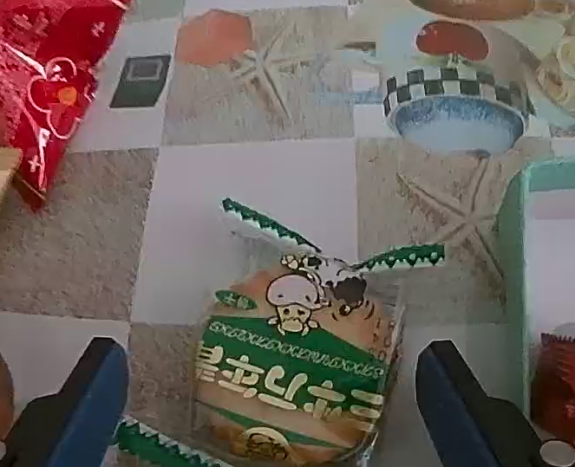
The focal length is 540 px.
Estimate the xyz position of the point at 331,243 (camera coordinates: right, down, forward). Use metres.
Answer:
(0.013, 0.003, 0.154)

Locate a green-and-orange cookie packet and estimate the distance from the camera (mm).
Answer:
(297, 374), 119 mm

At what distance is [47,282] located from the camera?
160 mm

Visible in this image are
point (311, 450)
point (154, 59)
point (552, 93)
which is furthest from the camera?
point (154, 59)

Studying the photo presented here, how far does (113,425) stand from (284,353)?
43 mm

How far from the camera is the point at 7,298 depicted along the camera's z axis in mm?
160

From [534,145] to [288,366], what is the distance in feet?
0.347

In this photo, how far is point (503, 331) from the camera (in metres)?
0.137

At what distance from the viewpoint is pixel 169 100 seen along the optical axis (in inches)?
7.20

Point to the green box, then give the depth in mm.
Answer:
(519, 213), 118 mm

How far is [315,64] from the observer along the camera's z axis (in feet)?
0.595

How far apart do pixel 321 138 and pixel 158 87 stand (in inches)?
2.55

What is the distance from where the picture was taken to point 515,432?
0.255ft

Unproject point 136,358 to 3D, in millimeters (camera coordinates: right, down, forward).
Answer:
(-43, 36, 147)

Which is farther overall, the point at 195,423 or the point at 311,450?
the point at 195,423

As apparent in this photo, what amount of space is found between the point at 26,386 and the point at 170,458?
6.0cm

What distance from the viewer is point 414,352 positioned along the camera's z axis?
0.452 ft

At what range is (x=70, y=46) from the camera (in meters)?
0.161

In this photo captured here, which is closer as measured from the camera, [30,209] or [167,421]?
[167,421]
